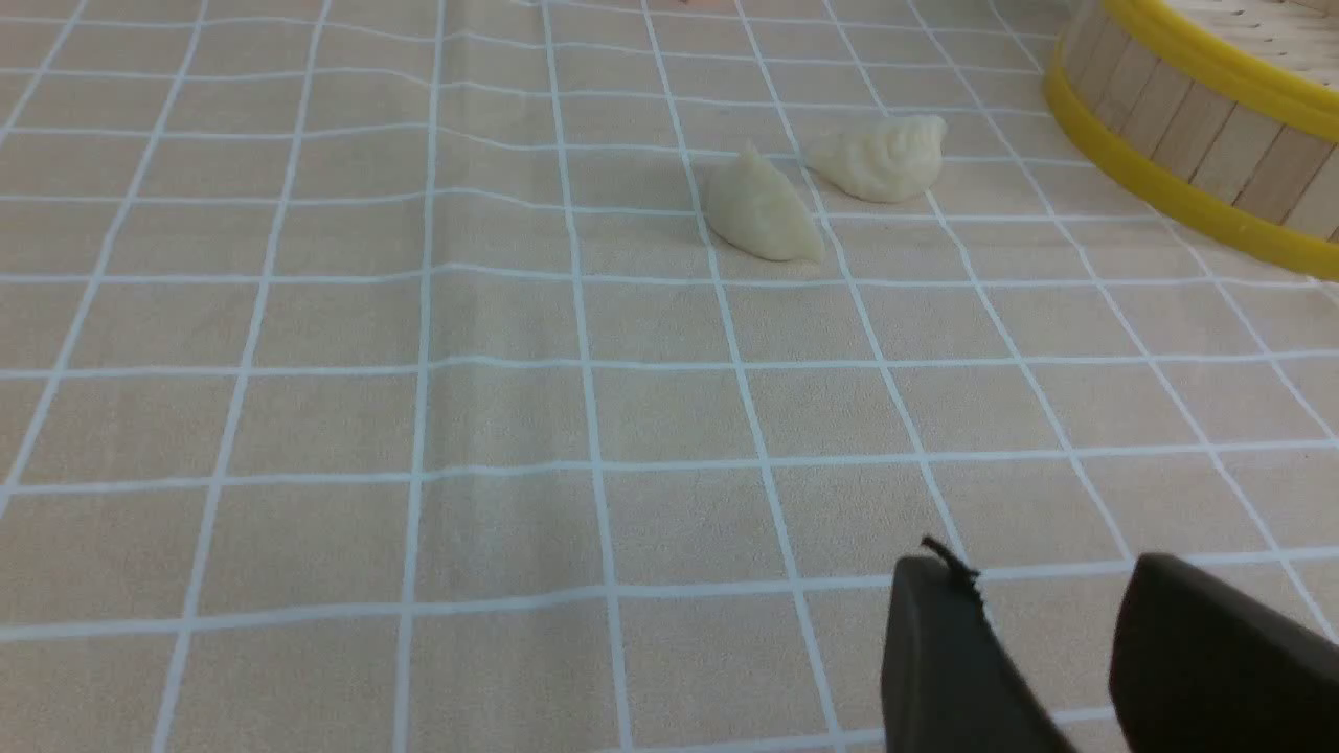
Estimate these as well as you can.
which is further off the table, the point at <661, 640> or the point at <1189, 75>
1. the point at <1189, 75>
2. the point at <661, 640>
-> 1. the point at <1189, 75>
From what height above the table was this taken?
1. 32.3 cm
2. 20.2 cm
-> 2. 20.2 cm
